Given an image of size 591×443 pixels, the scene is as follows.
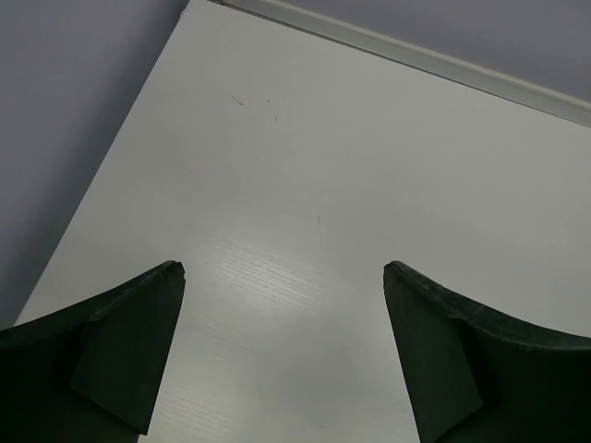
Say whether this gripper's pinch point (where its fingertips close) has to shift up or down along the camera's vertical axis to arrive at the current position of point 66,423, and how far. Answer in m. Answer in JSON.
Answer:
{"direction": "down", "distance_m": 0.025}

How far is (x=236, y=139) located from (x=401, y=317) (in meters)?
0.377

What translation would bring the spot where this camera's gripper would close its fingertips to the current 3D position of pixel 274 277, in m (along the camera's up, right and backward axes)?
(-0.042, -0.021, -0.267)

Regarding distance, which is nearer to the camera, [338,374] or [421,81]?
[338,374]

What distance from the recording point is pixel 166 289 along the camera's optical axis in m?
0.131

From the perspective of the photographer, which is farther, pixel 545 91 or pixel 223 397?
pixel 545 91

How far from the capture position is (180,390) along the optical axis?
0.387m

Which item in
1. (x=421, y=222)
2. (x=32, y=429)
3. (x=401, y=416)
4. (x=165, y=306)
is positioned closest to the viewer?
(x=32, y=429)

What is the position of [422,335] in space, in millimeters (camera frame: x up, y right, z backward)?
(-32, 37, -106)

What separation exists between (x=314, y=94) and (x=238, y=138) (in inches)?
4.57

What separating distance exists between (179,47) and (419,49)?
0.331m

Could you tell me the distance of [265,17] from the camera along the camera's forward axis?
51.5 centimetres

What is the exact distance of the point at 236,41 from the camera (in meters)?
0.492

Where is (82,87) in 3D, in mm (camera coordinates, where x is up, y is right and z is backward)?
(164, -253, -420)

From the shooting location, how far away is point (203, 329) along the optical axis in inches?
15.85

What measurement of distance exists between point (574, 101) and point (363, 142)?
295 millimetres

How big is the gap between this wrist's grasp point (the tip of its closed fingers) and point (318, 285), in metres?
0.272

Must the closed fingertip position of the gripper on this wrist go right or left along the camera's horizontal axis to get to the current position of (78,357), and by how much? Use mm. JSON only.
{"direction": "left", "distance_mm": 43}

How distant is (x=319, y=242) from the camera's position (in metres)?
0.427

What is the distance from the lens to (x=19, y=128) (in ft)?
1.196

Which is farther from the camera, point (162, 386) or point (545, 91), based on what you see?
point (545, 91)

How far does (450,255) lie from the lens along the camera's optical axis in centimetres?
42.4

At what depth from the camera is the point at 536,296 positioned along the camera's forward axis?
16.25 inches

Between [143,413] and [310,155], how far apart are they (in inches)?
14.87

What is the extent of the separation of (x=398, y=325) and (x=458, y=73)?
1.541 ft

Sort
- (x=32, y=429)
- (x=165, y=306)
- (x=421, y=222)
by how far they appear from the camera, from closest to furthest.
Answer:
1. (x=32, y=429)
2. (x=165, y=306)
3. (x=421, y=222)

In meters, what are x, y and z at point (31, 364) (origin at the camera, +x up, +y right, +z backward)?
(-0.025, -0.049, -0.065)
